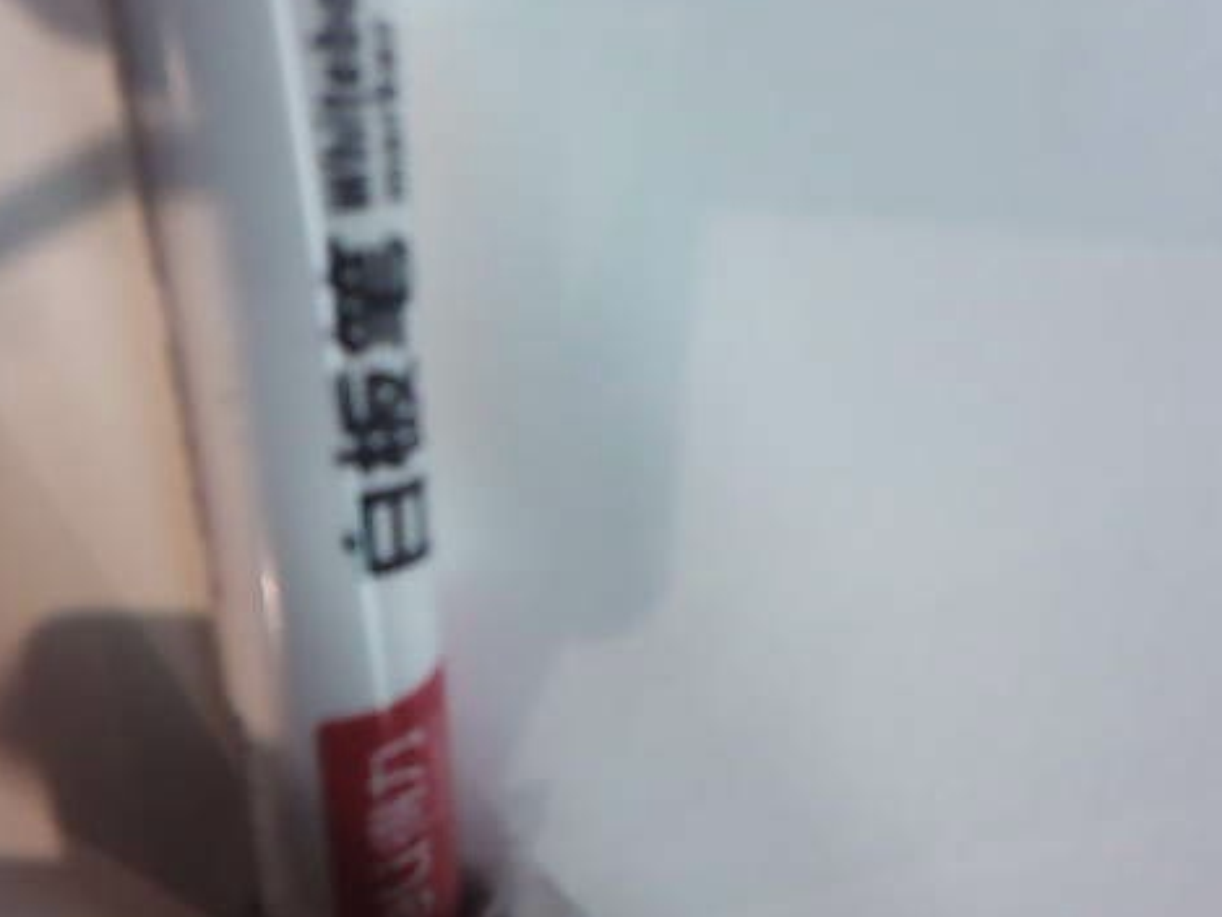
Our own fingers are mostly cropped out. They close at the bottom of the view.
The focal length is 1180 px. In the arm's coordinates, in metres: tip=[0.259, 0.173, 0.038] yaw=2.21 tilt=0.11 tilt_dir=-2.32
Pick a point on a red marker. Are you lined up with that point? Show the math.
Red marker: pixel (334, 475)
Spot straight below the gripper: (381, 902)
Offset right in the picture ≈ -0.001 m
Offset up in the picture ≈ 0.041 m
Picture right, in the arm's axes = (cos(yaw), sin(yaw)) = (cos(2.21), sin(2.21)) = (-0.597, 0.803)
Picture up, in the arm's axes = (-sin(yaw), cos(yaw)) = (-0.803, -0.597)
Move = offset right · picture right + offset up · picture up = -0.001 · (-0.597, 0.803) + 0.041 · (-0.803, -0.597) = (-0.032, -0.025) m
Goal = tip + move = (0.259, 0.173) + (-0.032, -0.025) = (0.227, 0.148) m
Distance to move = √((-0.032)² + (-0.025)²) = 0.041 m
Lined up (within 0.02 m)? 0.041 ≥ 0.02, so no
